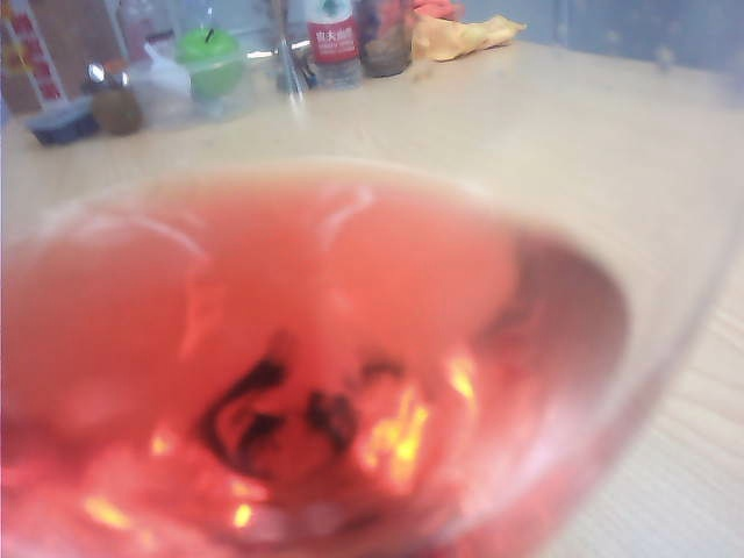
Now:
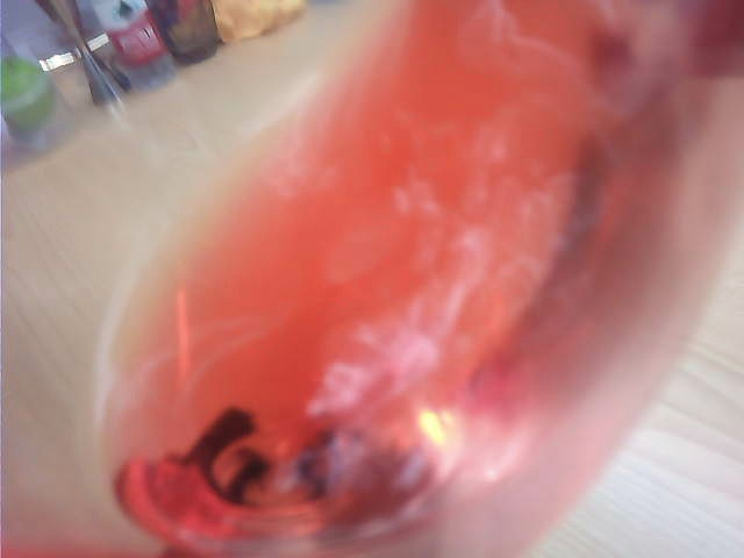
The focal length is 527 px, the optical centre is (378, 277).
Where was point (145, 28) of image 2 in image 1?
[345, 27]
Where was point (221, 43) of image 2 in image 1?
[409, 63]
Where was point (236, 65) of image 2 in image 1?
[417, 82]
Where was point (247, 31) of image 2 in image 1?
[441, 54]
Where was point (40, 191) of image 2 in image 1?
[203, 147]
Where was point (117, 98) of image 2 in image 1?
[300, 90]
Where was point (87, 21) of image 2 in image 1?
[293, 12]
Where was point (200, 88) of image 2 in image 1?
[376, 95]
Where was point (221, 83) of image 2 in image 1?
[398, 93]
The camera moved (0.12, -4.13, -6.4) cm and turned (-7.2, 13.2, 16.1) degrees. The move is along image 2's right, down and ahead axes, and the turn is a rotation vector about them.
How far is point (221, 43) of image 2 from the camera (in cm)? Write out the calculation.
Match in image 1: (409, 63)
Lens distortion: small
Without the rotation = (409, 63) rotated by (7.2, -13.2, -16.1) degrees = (209, -8)
Shift in y = -8 − 43 = -51 px
Pixels from centre = -8 − 277 = -285 px
Depth = (focal length × move down − pixels from centre × move ahead) ÷ shift = (527 × (-4.13) − (-285) × (-6.4)) ÷ (-51) = (-2176.51 − 1824) ÷ (-51) = -4000.51 ÷ (-51) = 78.4 cm
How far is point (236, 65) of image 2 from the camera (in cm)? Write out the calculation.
Match in image 1: (417, 82)
Lens distortion: small
Without the rotation = (417, 82) rotated by (7.2, -13.2, -16.1) degrees = (225, 12)
Shift in y = 12 − 65 = -53 px
Pixels from centre = 12 − 277 = -265 px
Depth = (focal length × move down − pixels from centre × move ahead) ÷ shift = (527 × (-4.13) − (-265) × (-6.4)) ÷ (-53) = (-2176.51 − 1696) ÷ (-53) = -3872.51 ÷ (-53) = 73.1 cm
